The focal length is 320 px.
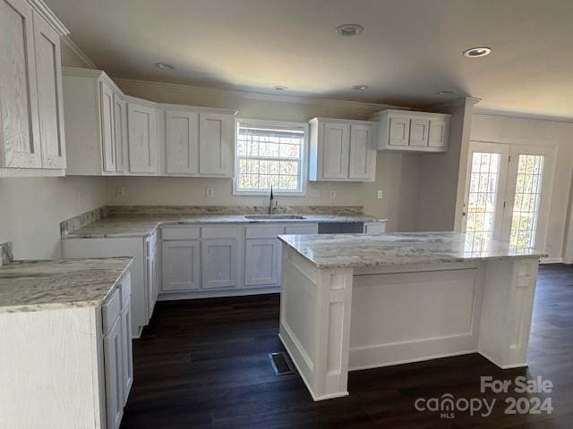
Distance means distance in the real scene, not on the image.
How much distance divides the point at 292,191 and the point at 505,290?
2690 mm

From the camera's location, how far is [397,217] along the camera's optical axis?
4914 millimetres

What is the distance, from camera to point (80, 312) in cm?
129

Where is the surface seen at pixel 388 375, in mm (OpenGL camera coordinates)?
(727, -1156, -2314)

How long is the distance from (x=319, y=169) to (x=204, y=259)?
1.82 metres

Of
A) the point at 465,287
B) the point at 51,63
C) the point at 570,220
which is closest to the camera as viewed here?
the point at 51,63

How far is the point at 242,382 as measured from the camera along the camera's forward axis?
2207 millimetres

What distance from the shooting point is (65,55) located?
2.63 meters

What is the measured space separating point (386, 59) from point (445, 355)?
253 cm

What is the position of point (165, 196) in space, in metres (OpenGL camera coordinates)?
(-1.49, 0.23, -3.99)

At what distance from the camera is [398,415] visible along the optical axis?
1940 mm

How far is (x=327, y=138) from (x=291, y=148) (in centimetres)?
52

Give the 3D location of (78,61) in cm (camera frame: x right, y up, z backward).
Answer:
(-187, 138, -291)

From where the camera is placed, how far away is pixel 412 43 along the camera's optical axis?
2.48 meters

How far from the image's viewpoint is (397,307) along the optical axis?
2404 millimetres

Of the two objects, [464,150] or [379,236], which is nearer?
[379,236]

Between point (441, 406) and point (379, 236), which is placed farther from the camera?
point (379, 236)

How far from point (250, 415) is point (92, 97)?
245 cm

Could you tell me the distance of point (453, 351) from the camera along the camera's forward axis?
2.59 meters

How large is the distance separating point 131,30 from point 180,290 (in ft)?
8.09

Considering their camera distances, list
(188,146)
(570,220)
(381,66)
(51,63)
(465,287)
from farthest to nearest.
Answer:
(570,220) > (188,146) > (381,66) > (465,287) > (51,63)

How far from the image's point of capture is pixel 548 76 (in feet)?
10.3

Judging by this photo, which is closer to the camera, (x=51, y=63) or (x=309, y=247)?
(x=51, y=63)
